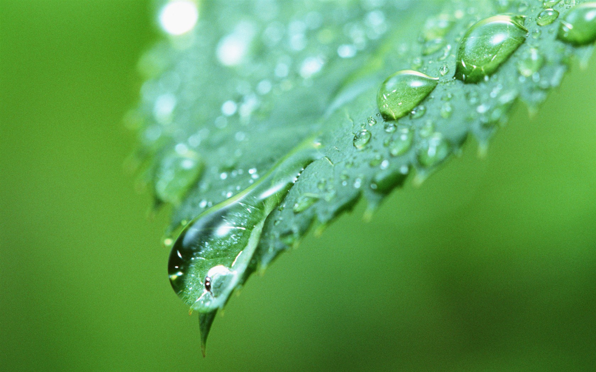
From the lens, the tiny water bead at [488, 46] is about 4 centimeters away.
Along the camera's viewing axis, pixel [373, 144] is 4 centimeters out.
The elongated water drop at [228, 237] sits 4 centimeters from the camera.
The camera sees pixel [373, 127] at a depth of 4 centimeters.
